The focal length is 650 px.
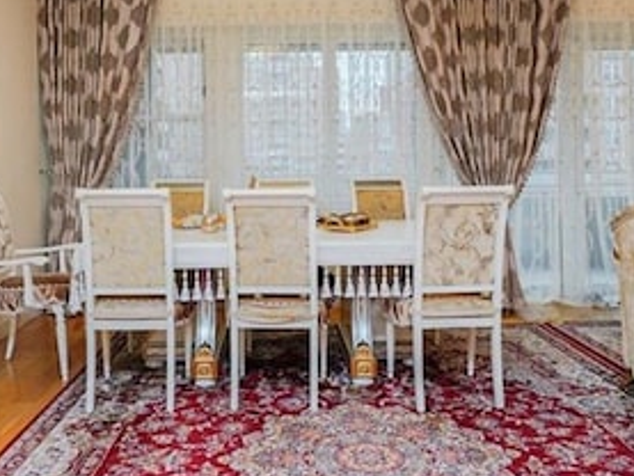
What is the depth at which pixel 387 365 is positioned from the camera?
3.46 meters

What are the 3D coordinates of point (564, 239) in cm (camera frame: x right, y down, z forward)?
(182, -2, 498)

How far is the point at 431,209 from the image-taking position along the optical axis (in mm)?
2766

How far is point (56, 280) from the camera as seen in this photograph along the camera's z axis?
350 centimetres

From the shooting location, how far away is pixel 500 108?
4.73 m

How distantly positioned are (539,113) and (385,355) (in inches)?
89.0

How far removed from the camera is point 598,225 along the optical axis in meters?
4.98

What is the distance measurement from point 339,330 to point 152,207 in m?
1.68

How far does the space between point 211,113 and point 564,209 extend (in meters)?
2.72

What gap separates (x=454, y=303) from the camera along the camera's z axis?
2905 mm

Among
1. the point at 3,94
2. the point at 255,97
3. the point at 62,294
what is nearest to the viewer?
the point at 62,294

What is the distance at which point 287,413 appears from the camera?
9.57 feet

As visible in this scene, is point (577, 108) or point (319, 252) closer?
point (319, 252)

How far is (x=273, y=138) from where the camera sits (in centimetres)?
475

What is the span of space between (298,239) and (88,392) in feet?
3.83

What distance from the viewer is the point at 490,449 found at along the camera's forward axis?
2.58 meters

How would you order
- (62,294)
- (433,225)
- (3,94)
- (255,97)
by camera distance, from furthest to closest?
(255,97), (3,94), (62,294), (433,225)

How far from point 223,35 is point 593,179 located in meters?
2.96

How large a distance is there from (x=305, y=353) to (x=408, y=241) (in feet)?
3.74

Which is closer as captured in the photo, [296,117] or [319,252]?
[319,252]

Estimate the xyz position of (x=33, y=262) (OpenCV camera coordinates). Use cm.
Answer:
(-148, 11, 329)

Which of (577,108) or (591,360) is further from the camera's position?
(577,108)

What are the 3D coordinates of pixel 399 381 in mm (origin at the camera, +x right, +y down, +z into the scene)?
(394, 687, 3327)
